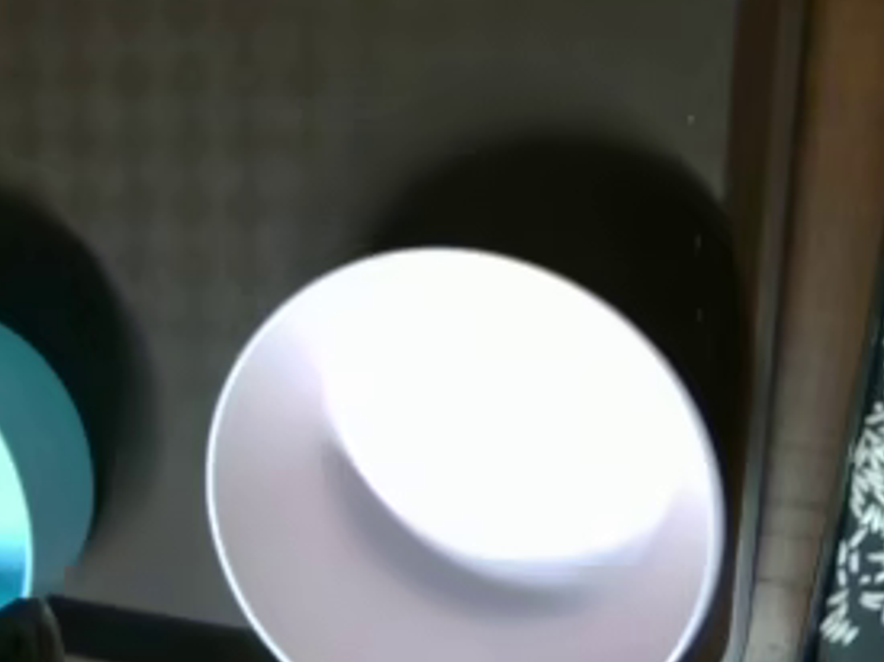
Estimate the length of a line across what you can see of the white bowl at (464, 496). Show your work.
True size ≈ 12.2 cm
Opposite edges: (210, 501), (721, 501)
Size in the image = 721 - 210 = 511 px
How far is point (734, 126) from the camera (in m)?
0.25
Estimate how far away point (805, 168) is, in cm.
24.9
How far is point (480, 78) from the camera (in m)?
0.26
